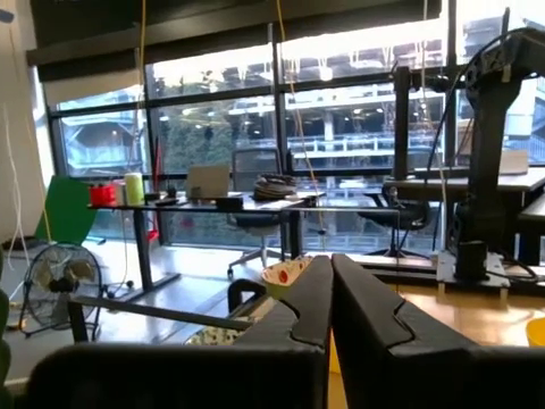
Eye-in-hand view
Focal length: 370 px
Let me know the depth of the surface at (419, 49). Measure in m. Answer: 2.88 m.
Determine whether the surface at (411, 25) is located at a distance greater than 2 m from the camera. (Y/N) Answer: Y.
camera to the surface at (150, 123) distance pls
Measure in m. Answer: 3.73 m.
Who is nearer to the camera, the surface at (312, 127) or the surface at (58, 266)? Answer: The surface at (58, 266).
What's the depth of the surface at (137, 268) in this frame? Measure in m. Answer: 3.33 m.
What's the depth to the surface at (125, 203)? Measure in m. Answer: 2.51 m.
